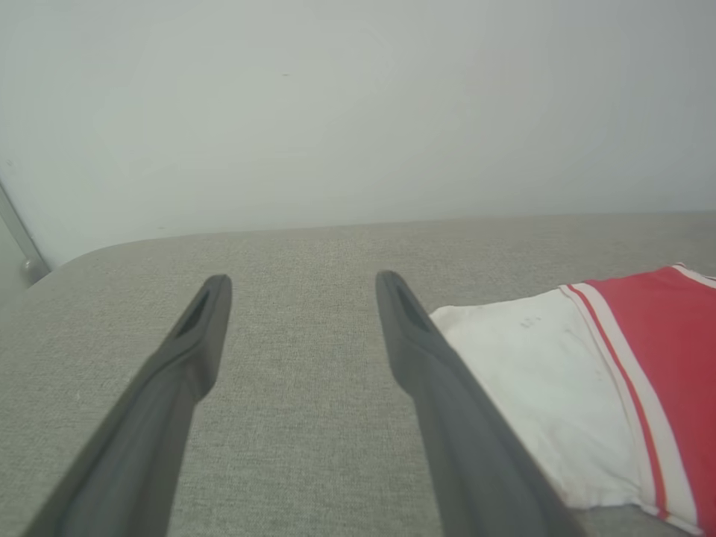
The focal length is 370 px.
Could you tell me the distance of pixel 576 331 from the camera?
25.3 centimetres

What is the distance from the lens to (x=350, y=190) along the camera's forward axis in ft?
1.97

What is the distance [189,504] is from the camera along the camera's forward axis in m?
0.17

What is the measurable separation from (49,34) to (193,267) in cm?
45.7

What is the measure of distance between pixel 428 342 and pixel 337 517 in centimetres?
13.2

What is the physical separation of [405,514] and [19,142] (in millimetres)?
784

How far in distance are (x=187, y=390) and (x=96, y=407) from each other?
205mm

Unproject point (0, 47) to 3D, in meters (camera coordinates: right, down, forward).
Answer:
(-0.544, -0.339, 0.469)

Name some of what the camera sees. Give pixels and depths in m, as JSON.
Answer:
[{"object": "pale wall", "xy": [324, 112], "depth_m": 0.536}]

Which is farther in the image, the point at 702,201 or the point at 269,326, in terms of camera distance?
the point at 702,201

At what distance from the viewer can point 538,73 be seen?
1.684ft

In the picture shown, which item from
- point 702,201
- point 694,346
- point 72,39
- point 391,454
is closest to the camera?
point 391,454

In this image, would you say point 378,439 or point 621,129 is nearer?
point 378,439

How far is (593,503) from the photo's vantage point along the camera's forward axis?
16.9 cm

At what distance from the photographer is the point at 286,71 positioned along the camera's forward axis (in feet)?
1.66

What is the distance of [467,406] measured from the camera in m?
0.07

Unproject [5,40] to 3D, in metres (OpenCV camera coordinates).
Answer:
(-0.530, -0.345, 0.464)

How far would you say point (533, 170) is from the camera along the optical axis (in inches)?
23.02
